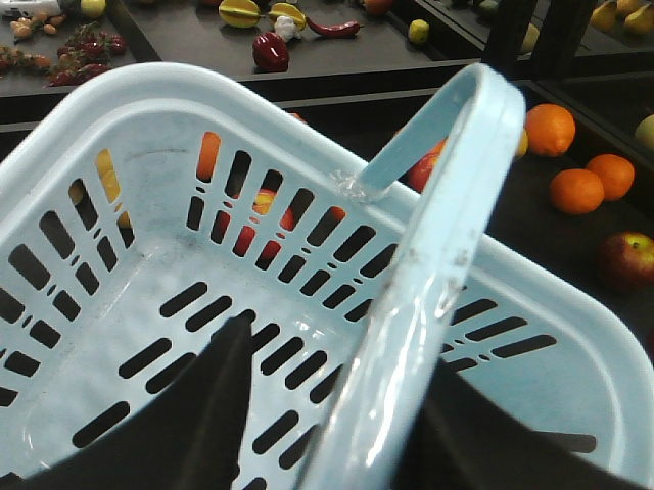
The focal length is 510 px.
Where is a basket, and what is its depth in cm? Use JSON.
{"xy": [121, 281], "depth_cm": 31.4}
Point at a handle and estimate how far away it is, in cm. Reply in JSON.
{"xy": [358, 449], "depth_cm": 8.1}
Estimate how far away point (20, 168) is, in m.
0.186
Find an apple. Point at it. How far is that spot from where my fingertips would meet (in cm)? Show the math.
Where the fingertips would meet: at (314, 347), depth ≈ 12.0 cm
Apple: at (625, 254), depth ≈ 63.4 cm
Forward = object depth − fingertip depth = 63.4 − 12.0 = 51.4 cm
Right of the fingertips ≈ 38.7 cm
Down from the fingertips ≈ 1.3 cm
Total distance = √(forward² + right² + down²) = √(51.4² + 38.7² + 1.3²) = 64.4 cm
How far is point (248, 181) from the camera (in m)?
0.260
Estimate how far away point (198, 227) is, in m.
0.326
